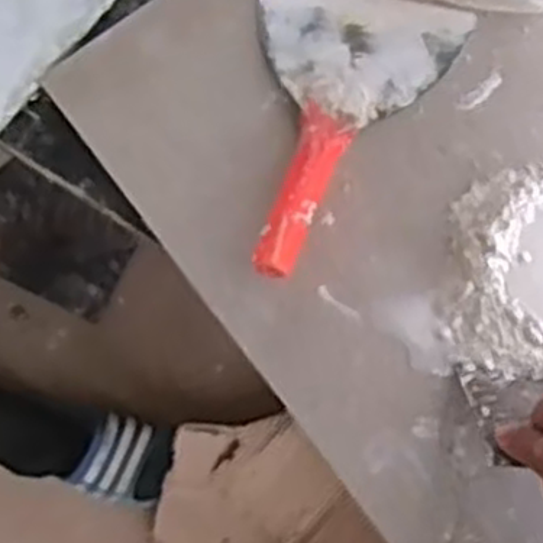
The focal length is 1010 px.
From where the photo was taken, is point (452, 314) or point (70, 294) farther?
point (70, 294)

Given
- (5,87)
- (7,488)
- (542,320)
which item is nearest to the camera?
(542,320)

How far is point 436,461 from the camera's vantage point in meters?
0.607

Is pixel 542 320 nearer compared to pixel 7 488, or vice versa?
pixel 542 320

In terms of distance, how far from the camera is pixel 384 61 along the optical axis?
64.4 cm

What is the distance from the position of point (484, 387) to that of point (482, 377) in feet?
0.074

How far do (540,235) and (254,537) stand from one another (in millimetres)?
897

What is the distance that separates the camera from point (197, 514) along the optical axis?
138.1 cm

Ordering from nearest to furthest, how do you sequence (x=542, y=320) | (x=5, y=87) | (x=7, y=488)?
(x=542, y=320) < (x=5, y=87) < (x=7, y=488)

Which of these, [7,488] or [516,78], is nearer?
[516,78]

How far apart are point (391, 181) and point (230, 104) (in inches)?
4.53

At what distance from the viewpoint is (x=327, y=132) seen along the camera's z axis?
627 mm

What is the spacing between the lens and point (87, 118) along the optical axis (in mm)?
656

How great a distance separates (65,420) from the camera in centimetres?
137.3

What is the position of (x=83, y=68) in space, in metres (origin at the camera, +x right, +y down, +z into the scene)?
(-0.121, -0.131, 0.658)

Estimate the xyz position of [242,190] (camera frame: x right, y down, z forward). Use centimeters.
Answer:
(-1.8, -5.2, 64.5)

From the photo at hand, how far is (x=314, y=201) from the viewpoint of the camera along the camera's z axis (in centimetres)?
61.4

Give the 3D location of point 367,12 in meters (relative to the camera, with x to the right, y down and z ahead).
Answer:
(0.063, -0.172, 0.659)

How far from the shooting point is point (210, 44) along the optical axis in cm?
65.7

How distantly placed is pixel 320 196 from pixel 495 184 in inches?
4.44

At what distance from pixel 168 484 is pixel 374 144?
829 mm

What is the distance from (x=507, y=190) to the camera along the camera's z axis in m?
0.621

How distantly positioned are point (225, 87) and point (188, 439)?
79.4cm
